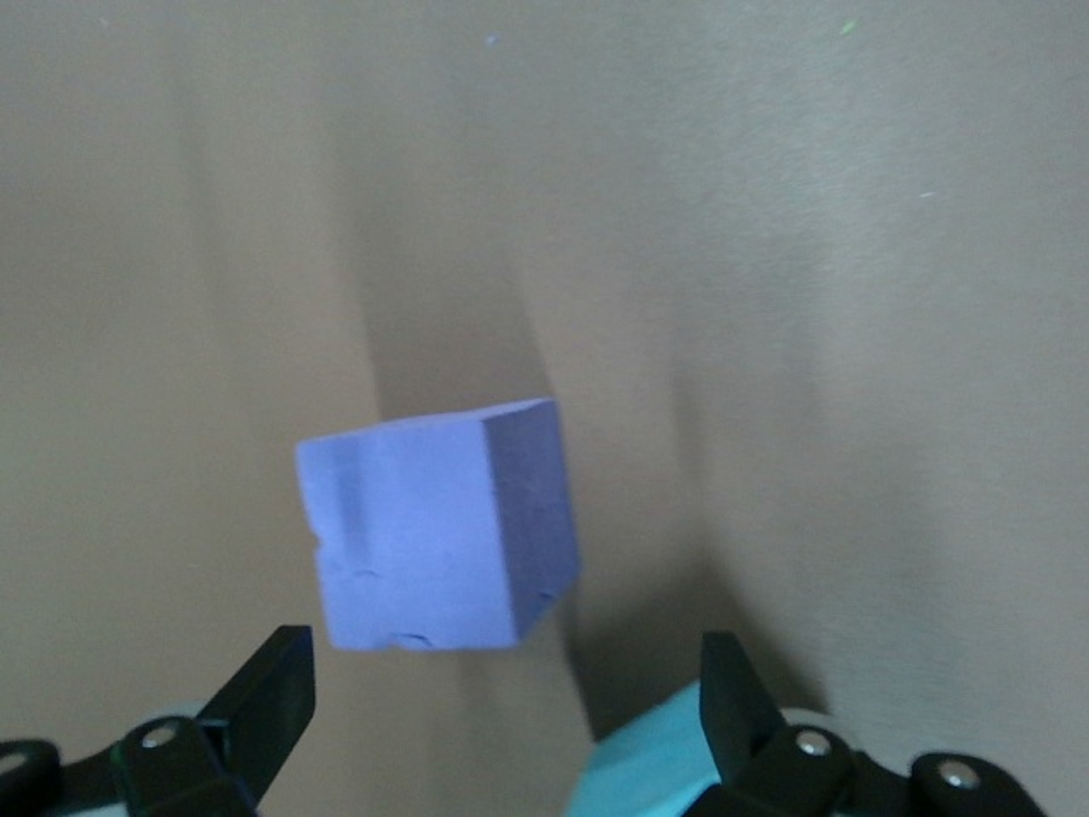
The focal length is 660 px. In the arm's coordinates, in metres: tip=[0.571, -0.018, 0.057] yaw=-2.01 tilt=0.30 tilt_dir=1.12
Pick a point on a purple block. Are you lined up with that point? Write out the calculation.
Purple block: at (434, 528)
Spot straight below the gripper: (526, 643)
Error right in the image ~ -0.021 m
Error up in the image ~ 0.032 m
Image right, in the arm's axes = (cos(yaw), sin(yaw)) = (cos(-2.01), sin(-2.01)) = (-0.425, -0.905)
Image up, in the arm's axes = (-sin(yaw), cos(yaw)) = (0.905, -0.425)
Move = error right * image right + error up * image up = -0.021 * (-0.425, -0.905) + 0.032 * (0.905, -0.425) = (0.038, 0.005) m
Target = tip + move = (0.571, -0.018) + (0.038, 0.005) = (0.609, -0.013) m
Distance to move = sqrt(0.038**2 + 0.005**2) = 0.038 m
Lined up (within 0.02 m)? 0.038 >= 0.02, so no
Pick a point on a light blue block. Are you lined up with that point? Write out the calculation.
Light blue block: at (650, 763)
Spot straight below the gripper: (526, 643)
Error right in the image ~ 0.031 m
Error up in the image ~ -0.038 m
Image right, in the arm's axes = (cos(yaw), sin(yaw)) = (cos(-2.01), sin(-2.01)) = (-0.425, -0.905)
Image up, in the arm's axes = (-sin(yaw), cos(yaw)) = (0.905, -0.425)
Move = error right * image right + error up * image up = 0.031 * (-0.425, -0.905) + (-0.038) * (0.905, -0.425) = (-0.048, -0.012) m
Target = tip + move = (0.571, -0.018) + (-0.048, -0.012) = (0.523, -0.030) m
Distance to move = sqrt((-0.048)**2 + (-0.012)**2) = 0.049 m
Lined up (within 0.02 m)? 0.049 >= 0.02, so no
